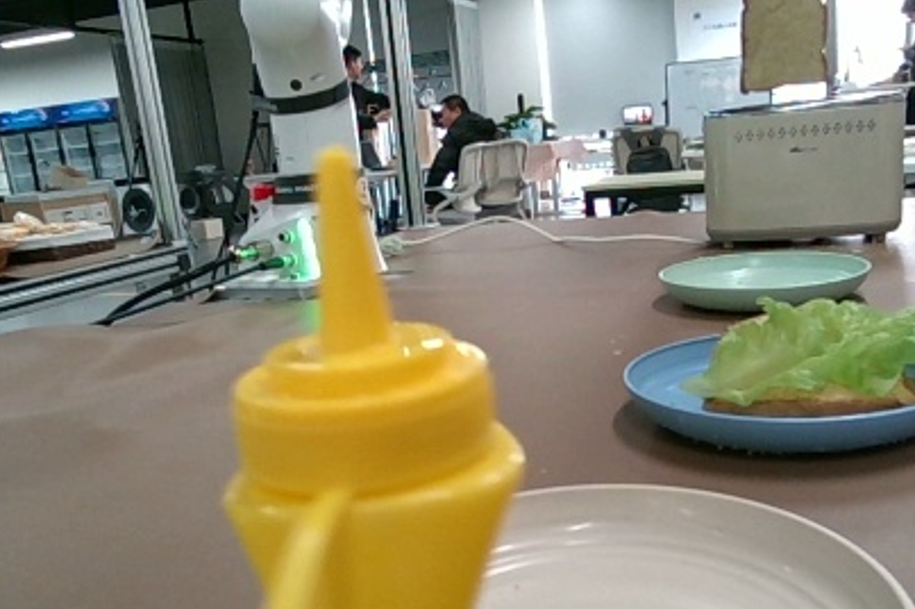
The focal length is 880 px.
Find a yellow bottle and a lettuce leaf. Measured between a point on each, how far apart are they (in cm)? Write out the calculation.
Yellow bottle: at (371, 410), depth ≈ 10.8 cm
Lettuce leaf: at (825, 341), depth ≈ 53.7 cm
Offset across the image ≈ 22.3 cm
Depth offset = 53.7 - 10.8 = 42.9 cm
Total distance = sqrt(offset across the image^2 + depth offset^2) = sqrt(22.3^2 + 42.9^2) = 48.3 cm
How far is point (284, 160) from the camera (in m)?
1.131
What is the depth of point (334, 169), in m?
0.118
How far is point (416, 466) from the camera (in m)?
0.111
